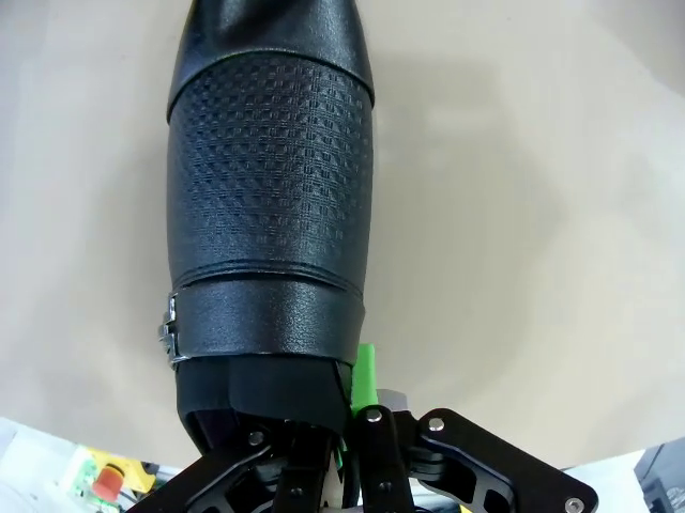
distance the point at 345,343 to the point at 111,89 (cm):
16.5
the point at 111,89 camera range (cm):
15.5
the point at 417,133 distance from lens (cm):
16.5
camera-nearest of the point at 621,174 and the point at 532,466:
point at 532,466
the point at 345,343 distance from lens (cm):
11.5
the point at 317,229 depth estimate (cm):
11.5
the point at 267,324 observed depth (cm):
10.3
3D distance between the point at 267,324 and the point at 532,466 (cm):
7.9
